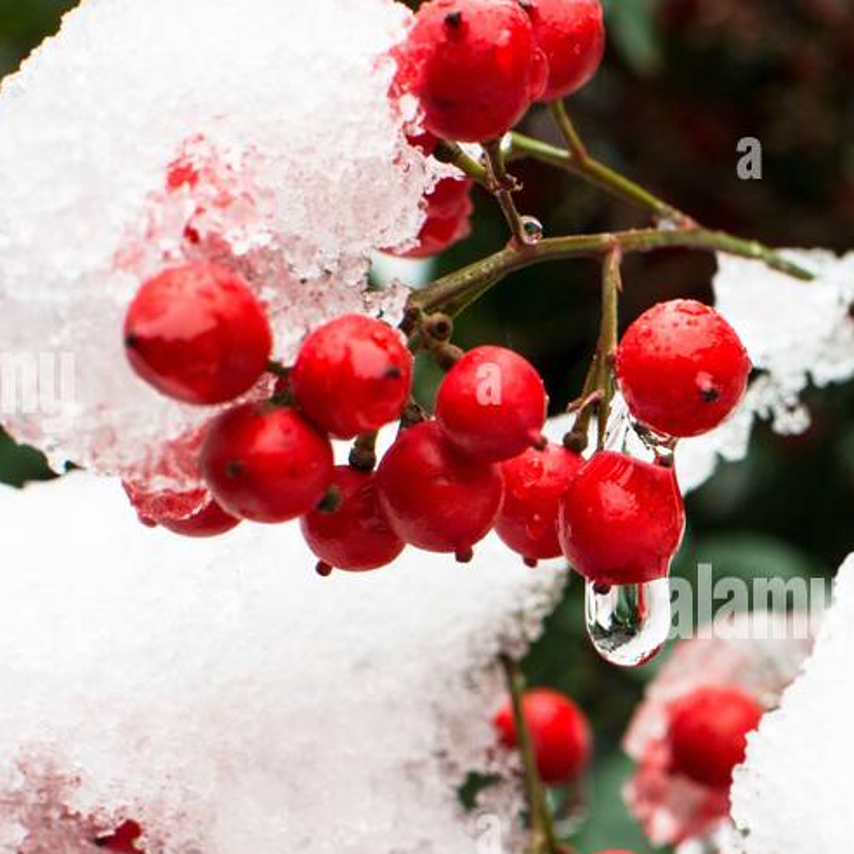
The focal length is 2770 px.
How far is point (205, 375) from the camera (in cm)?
14.7
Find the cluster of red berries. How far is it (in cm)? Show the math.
Location: (433, 453)
Opposite edges: (134, 367), (726, 417)
Size in the image = sqrt((726 - 134)^2 + (417 - 367)^2) = 594 px
Physical size ≈ 3.4 cm
Distance from the camera = focal length * physical size / size in the image = 2770 * 3.4 / 594 = 15.9 cm
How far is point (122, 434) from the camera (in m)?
0.153
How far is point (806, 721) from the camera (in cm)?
14.9
